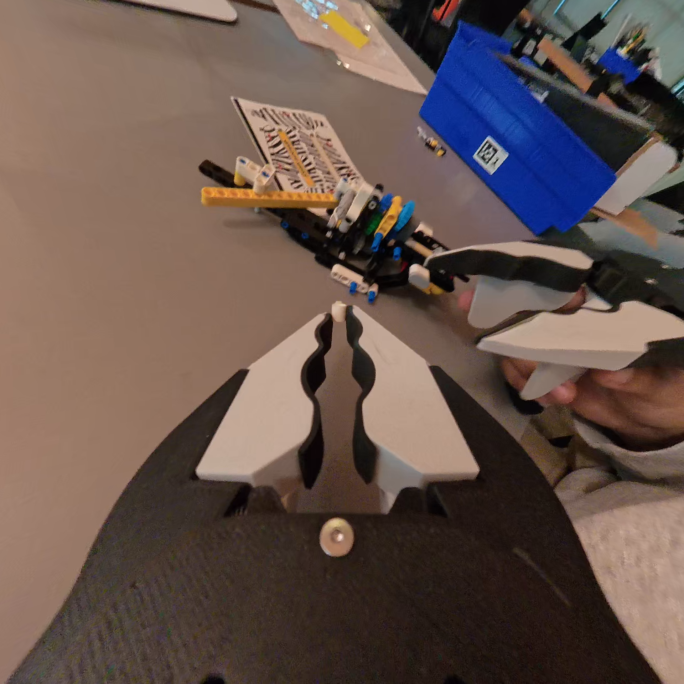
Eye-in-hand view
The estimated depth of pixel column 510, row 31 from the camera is one hundred twenty-seven inches.
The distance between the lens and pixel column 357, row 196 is eight inches.
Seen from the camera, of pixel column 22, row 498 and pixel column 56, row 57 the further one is pixel column 56, row 57.
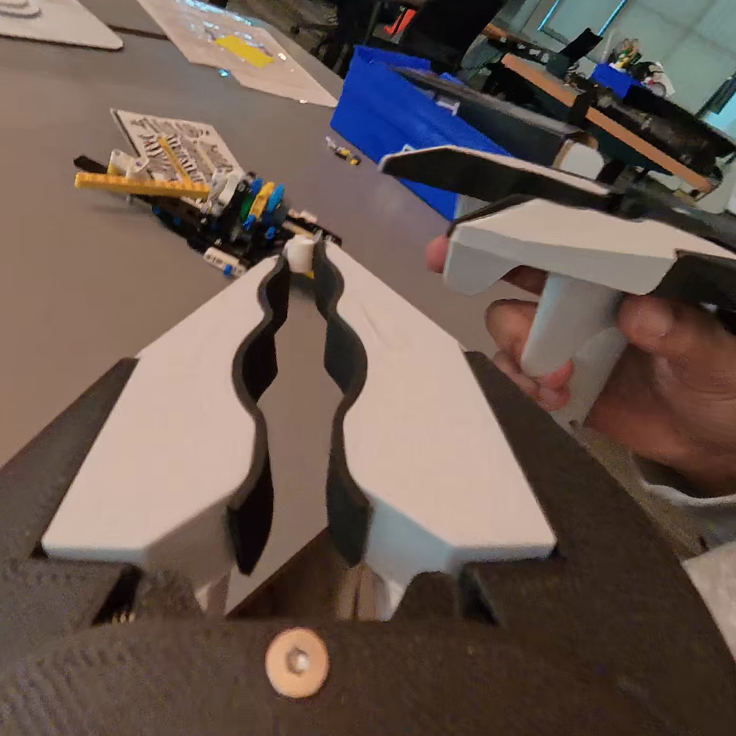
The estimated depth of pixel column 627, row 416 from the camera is ten inches.
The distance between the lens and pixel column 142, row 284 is twelve inches.
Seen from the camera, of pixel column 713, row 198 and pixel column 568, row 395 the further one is pixel column 713, row 198.
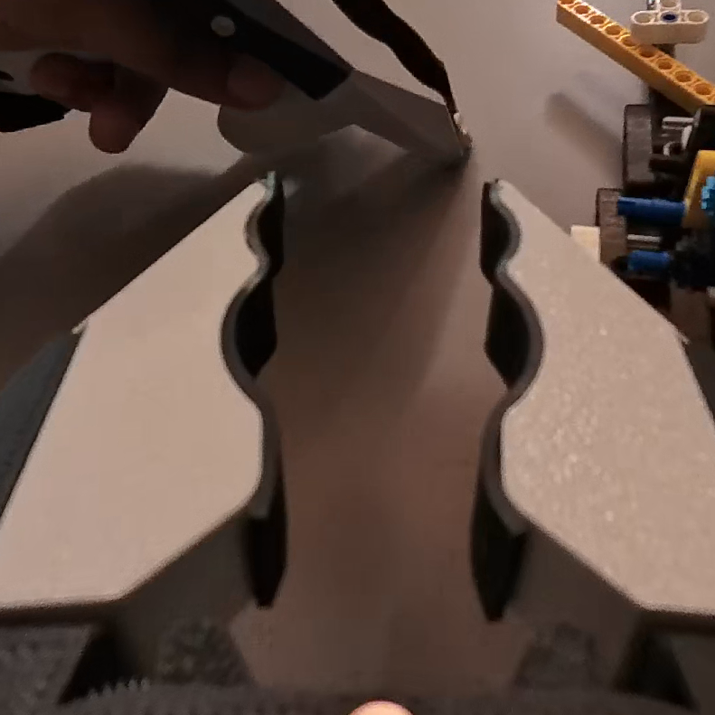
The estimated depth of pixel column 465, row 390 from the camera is eight inches.
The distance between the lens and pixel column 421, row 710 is two inches.
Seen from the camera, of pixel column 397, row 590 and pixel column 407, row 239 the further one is pixel column 407, row 239.
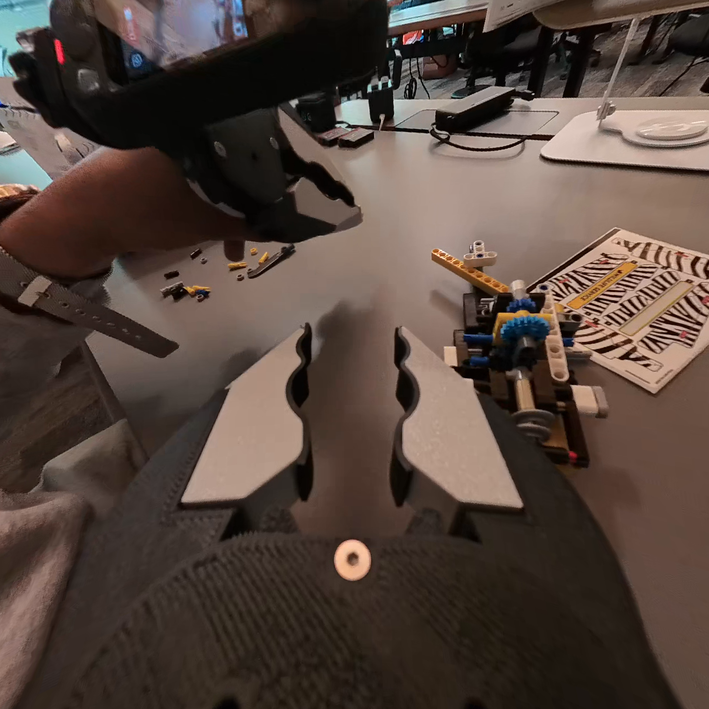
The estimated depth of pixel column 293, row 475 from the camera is three inches.
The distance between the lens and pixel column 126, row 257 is seventeen inches.
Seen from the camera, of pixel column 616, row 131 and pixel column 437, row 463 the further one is pixel column 616, row 131.
